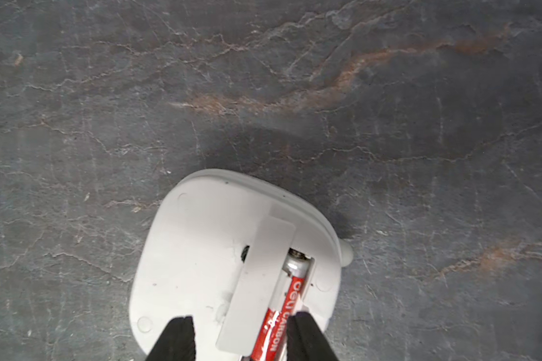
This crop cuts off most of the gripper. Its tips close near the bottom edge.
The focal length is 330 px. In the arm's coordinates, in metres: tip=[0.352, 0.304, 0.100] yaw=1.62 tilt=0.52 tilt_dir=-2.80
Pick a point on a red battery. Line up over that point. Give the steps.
Red battery: at (283, 302)
Spot straight below the gripper: (258, 286)
Offset right in the image ≈ 0.011 m
Offset up in the image ≈ -0.007 m
Image right, in the arm's axes = (cos(yaw), sin(yaw)) = (cos(1.62), sin(1.62)) = (-0.049, 0.999)
Image up, in the arm's axes = (-sin(yaw), cos(yaw)) = (-0.999, -0.049)
Move = offset right × image right + offset up × image up = 0.011 × (-0.049, 0.999) + (-0.007) × (-0.999, -0.049) = (0.006, 0.011) m
New position = tip + move = (0.352, 0.304) + (0.006, 0.011) = (0.358, 0.315) m
Distance to move = √(0.006² + 0.011²) = 0.013 m
Lined up before moving (within 0.02 m)? 0.013 < 0.02, so yes
